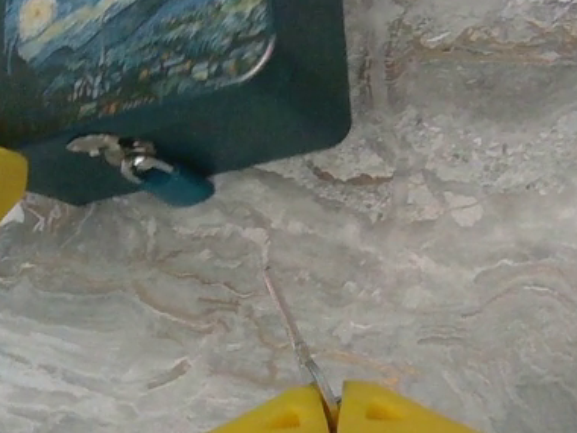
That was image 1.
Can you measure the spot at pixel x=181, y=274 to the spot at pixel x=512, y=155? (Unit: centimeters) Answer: 15.6 centimetres
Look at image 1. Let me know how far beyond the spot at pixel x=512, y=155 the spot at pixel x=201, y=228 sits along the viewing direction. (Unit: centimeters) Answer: 6.1 centimetres
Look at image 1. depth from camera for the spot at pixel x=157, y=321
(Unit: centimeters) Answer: 28.1 centimetres
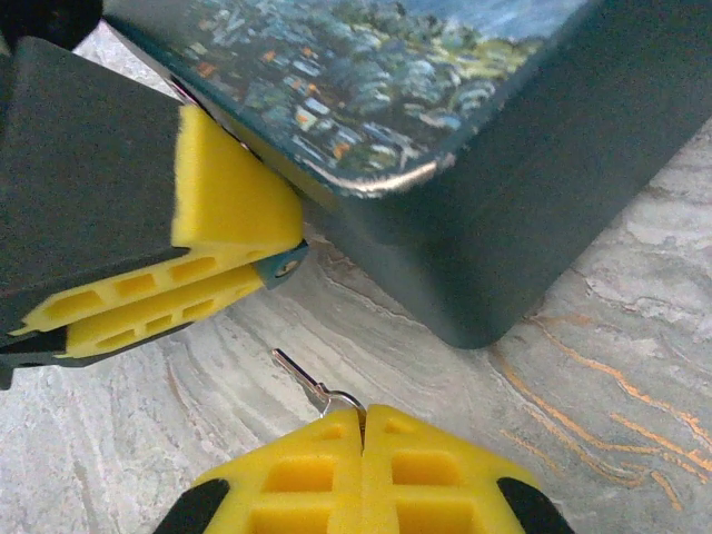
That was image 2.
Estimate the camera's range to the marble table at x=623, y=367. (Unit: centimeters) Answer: 11.5 centimetres
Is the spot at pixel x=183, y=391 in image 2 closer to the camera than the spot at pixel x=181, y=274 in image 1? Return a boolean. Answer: true
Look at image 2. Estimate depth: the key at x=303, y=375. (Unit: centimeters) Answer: 15.5 centimetres
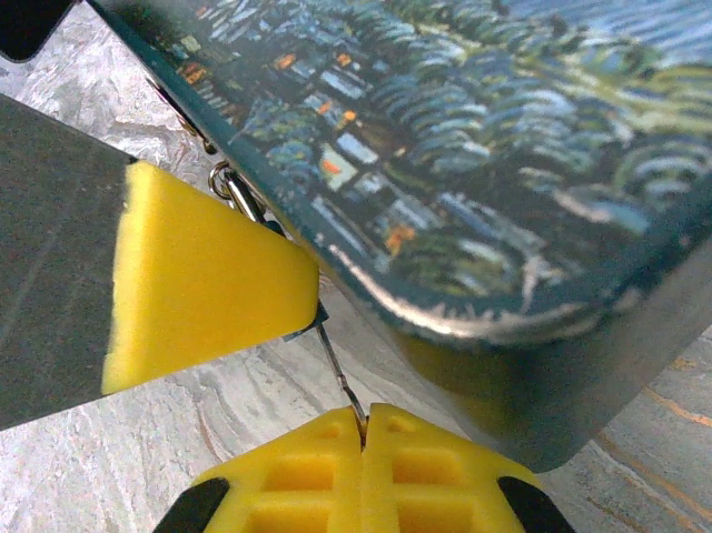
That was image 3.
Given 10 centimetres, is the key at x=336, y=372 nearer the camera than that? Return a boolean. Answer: false
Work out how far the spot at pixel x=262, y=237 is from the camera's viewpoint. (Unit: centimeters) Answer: 7.8 centimetres
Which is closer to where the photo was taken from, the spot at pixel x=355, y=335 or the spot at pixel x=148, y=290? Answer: the spot at pixel x=148, y=290
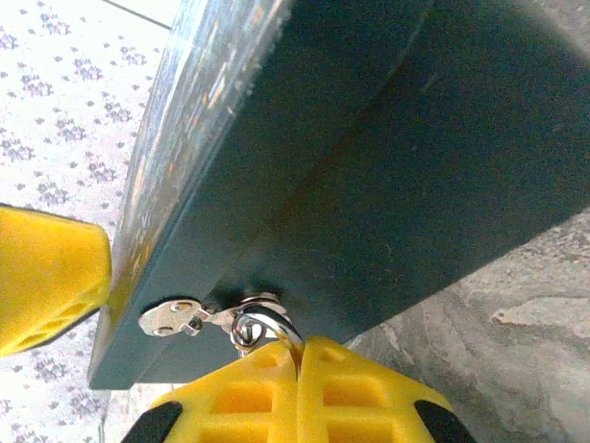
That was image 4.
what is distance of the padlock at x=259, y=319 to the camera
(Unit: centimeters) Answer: 9.2 centimetres
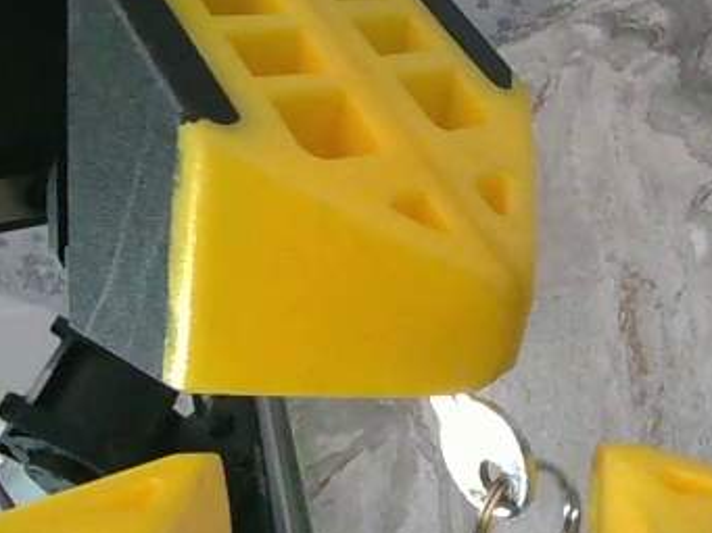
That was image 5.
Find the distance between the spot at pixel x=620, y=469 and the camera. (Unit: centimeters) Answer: 8.4 centimetres
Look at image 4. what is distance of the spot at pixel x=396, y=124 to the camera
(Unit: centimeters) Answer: 5.7 centimetres
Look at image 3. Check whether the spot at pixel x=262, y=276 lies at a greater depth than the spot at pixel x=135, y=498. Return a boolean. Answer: false
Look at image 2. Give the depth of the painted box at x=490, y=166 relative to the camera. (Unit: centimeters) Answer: 6.8 centimetres
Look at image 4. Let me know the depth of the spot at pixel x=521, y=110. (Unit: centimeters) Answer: 5.7 centimetres
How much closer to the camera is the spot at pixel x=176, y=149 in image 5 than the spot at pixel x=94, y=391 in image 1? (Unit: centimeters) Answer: 20.5 centimetres
